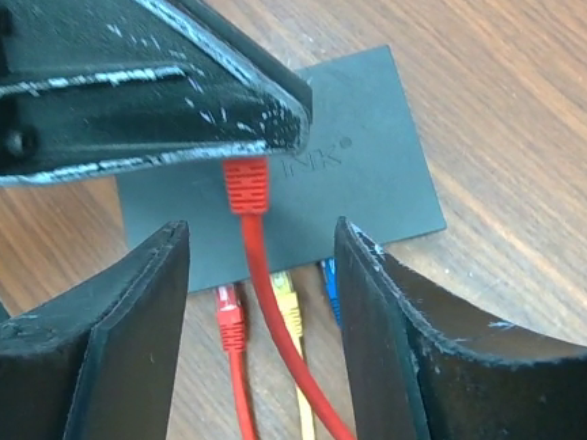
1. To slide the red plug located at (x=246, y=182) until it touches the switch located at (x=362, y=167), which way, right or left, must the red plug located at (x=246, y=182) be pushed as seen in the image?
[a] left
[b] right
[b] right
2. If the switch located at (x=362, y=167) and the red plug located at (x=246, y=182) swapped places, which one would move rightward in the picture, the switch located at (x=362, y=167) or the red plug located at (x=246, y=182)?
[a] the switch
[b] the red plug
[b] the red plug
